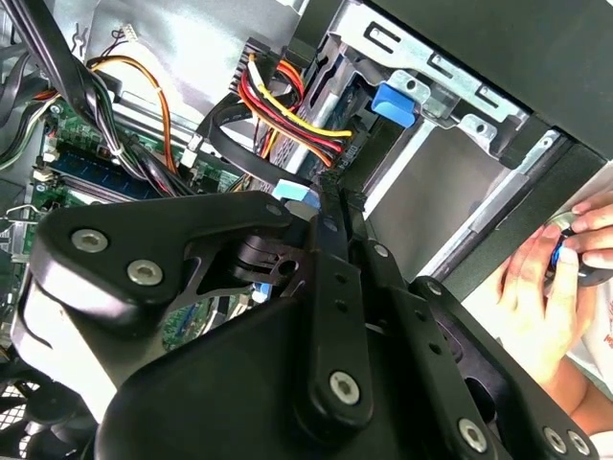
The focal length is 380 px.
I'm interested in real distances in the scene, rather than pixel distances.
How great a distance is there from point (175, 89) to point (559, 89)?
0.816 feet

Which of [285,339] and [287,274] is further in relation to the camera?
[287,274]

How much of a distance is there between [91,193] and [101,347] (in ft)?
0.876

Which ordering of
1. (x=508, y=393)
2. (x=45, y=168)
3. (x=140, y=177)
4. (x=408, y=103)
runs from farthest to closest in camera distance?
(x=45, y=168) > (x=140, y=177) > (x=408, y=103) > (x=508, y=393)

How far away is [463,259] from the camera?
174 mm

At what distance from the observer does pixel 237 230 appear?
0.318 feet

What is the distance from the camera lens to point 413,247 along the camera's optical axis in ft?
0.768

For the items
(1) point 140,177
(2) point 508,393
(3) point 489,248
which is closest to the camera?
(2) point 508,393

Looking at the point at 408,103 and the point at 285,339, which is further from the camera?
the point at 408,103

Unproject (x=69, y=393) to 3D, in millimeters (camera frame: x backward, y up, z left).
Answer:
(-326, -144, 204)

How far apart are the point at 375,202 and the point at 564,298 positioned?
0.287m

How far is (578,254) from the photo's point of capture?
350mm

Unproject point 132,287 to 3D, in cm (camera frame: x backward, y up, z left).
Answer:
(-6.6, -1.0, 3.0)

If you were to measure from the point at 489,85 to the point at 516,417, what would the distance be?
0.105 metres

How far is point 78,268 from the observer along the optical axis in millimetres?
65

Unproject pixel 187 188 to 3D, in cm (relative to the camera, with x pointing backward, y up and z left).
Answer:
(-25.6, 2.7, 7.9)

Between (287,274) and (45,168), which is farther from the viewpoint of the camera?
(45,168)

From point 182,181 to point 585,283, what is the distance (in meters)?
0.379

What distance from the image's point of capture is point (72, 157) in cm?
28.2

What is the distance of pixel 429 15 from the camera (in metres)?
0.115

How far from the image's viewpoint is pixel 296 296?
9.2 centimetres

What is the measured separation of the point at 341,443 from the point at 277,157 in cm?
17.1

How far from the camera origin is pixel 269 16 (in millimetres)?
261
